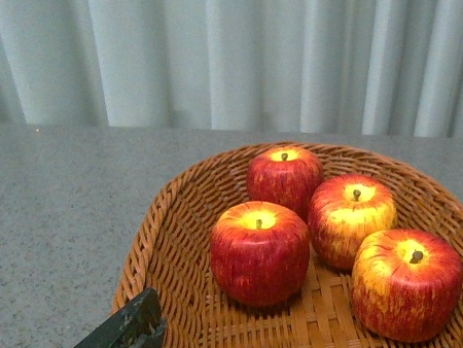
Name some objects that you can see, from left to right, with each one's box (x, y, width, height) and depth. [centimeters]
- red apple: [210, 201, 100, 106]; 25.6 cm
- red apple: [247, 146, 76, 75]; 34.2 cm
- red apple: [308, 173, 89, 97]; 30.5 cm
- red apple: [351, 230, 112, 113]; 23.8 cm

